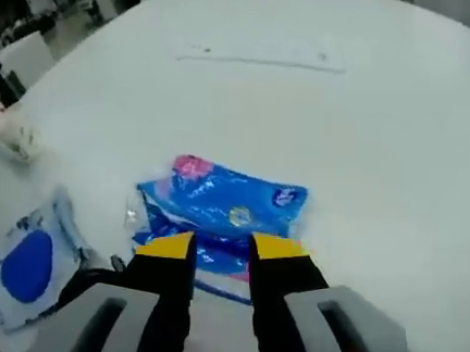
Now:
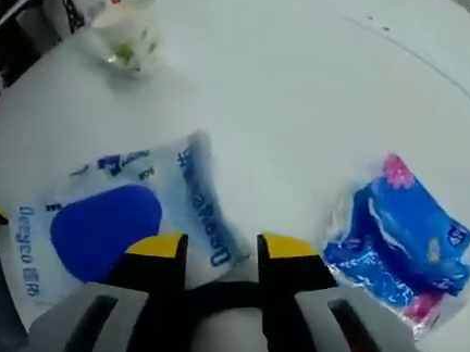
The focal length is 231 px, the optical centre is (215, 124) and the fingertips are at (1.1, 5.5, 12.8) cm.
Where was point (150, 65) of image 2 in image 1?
[34, 151]
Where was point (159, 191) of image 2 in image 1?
[48, 229]
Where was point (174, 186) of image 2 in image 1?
[53, 223]
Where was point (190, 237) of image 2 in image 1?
[64, 253]
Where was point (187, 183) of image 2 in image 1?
[58, 219]
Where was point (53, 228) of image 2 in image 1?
[2, 276]
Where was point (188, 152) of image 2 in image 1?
[55, 201]
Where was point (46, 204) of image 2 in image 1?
out of view
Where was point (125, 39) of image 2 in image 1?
[11, 138]
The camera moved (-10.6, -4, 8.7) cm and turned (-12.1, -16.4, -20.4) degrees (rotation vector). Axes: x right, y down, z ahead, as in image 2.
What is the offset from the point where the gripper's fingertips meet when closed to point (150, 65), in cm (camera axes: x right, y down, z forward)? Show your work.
Match in image 1: (34, 151)
Lens distortion: too large to triangulate
Depth ≈ 25.1 cm
Right of the camera ≈ -7.4 cm
Down from the camera ≈ -6.8 cm
Offset = (right, down, depth) - fingertips = (-7.4, -6.8, 25.1) - (1.1, 5.5, 12.8) = (-8.5, -12.3, 12.3) cm
Is that point where the fingertips would close? no
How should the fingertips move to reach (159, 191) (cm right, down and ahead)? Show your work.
Match in image 1: (48, 229)
Lens distortion: too large to triangulate
Depth ≈ 16.5 cm
Right of the camera ≈ -4.2 cm
Down from the camera ≈ 5.0 cm
Offset = (right, down, depth) - fingertips = (-4.2, 5.0, 16.5) - (1.1, 5.5, 12.8) = (-5.3, -0.5, 3.7) cm
Is that point where the fingertips would close? no
